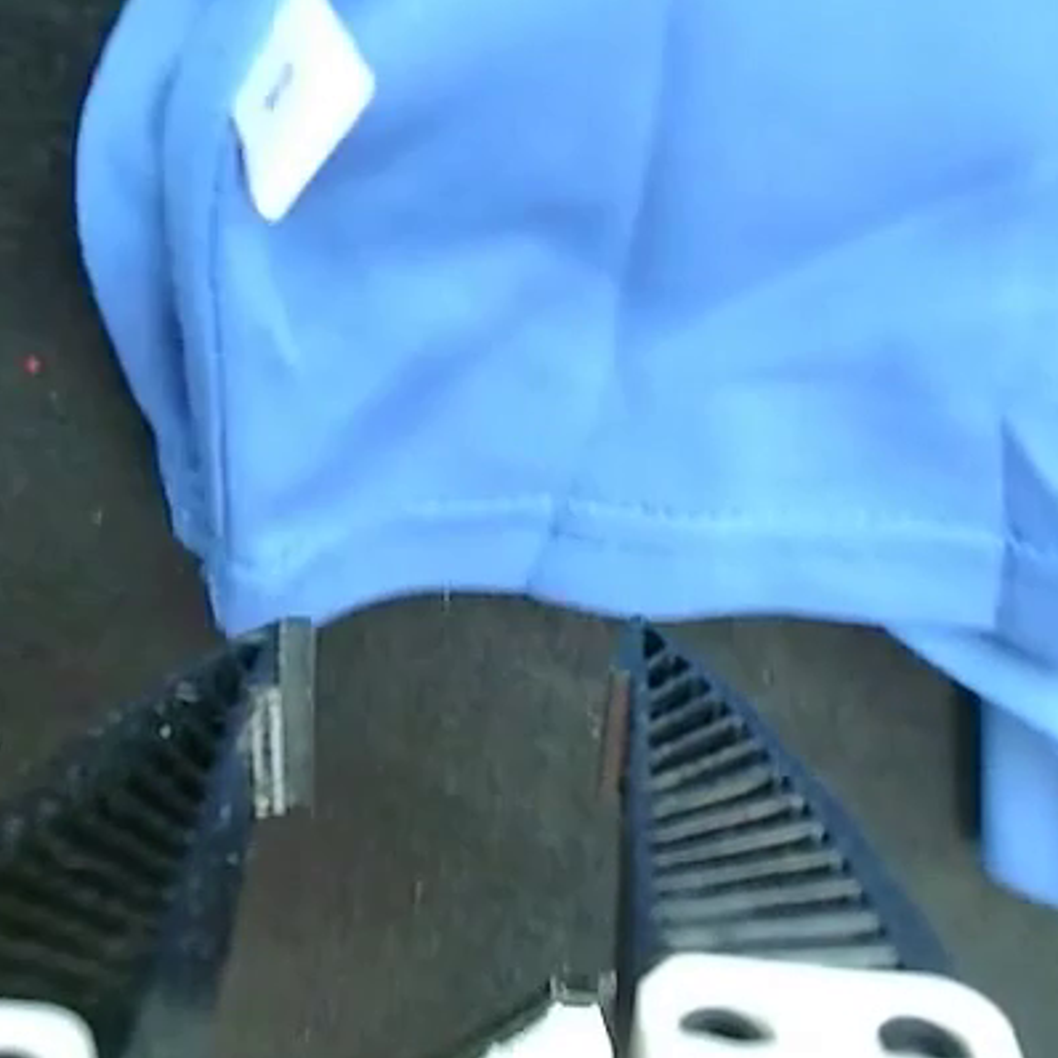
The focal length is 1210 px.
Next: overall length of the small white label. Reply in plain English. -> Around 0.022 m, longest side.
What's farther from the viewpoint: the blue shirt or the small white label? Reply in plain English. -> I'd go with the blue shirt.
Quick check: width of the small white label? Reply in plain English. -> Best guess: 0.013 m.
